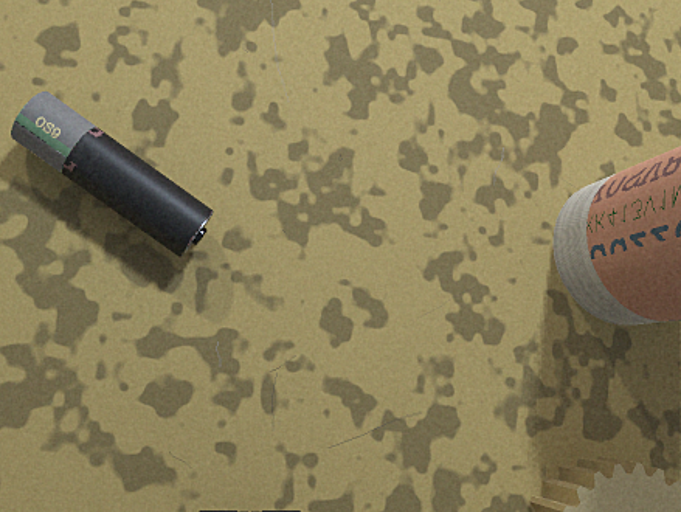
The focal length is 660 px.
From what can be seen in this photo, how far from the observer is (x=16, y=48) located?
0.534ft

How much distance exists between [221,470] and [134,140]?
8.7 centimetres

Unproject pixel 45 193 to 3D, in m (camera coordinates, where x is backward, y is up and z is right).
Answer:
(-0.159, 0.016, -0.074)

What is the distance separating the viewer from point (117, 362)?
15.7 centimetres

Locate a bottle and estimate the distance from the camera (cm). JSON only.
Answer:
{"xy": [678, 231], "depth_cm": 15.7}

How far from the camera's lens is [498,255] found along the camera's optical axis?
0.195 metres

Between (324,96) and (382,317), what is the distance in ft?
0.209

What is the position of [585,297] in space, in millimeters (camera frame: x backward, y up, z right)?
(-195, -12, 69)

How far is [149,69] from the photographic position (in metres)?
0.173

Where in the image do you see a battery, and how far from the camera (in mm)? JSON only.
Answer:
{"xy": [110, 172], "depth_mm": 151}

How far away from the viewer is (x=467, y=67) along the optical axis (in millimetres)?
203

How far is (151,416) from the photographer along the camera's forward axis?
15.8 centimetres

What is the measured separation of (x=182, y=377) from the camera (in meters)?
0.161

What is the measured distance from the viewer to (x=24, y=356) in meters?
0.151

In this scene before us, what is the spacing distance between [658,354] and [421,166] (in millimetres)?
90

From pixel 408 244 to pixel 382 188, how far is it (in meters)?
0.017
